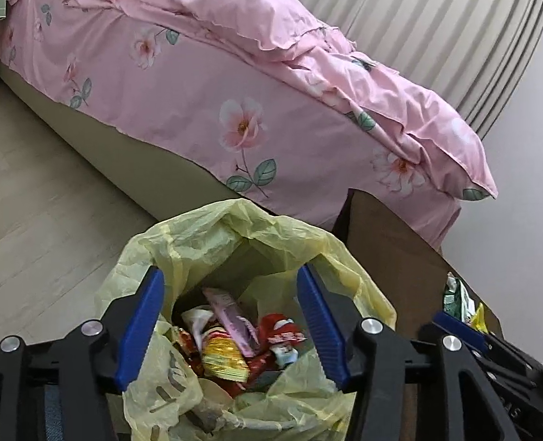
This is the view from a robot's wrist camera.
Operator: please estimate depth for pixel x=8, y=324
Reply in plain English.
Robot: Approximately 44.1 cm.
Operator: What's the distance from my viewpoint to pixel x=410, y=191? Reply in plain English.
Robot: 50.9 cm from the camera.
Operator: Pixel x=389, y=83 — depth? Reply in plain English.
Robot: Depth: 47.5 cm.
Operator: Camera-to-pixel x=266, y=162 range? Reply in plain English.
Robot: 57.8 cm.
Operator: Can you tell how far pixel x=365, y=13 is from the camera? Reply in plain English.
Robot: That's 169.5 cm.
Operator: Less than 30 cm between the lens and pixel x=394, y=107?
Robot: No.
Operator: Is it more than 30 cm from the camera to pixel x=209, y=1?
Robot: Yes.
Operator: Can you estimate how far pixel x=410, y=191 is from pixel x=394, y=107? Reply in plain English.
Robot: roughly 15.8 cm
